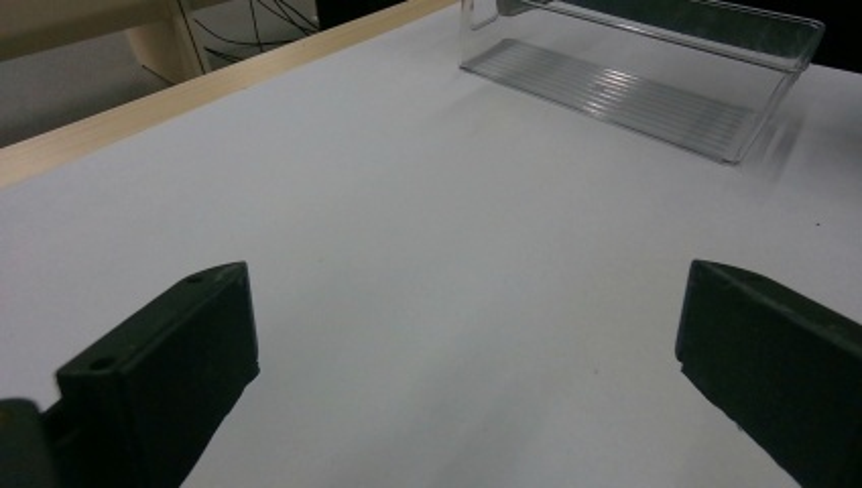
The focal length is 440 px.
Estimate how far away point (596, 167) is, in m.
0.321
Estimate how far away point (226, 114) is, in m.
0.359
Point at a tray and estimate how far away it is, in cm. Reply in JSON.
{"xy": [653, 62], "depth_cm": 33.3}
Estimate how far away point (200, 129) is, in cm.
34.4
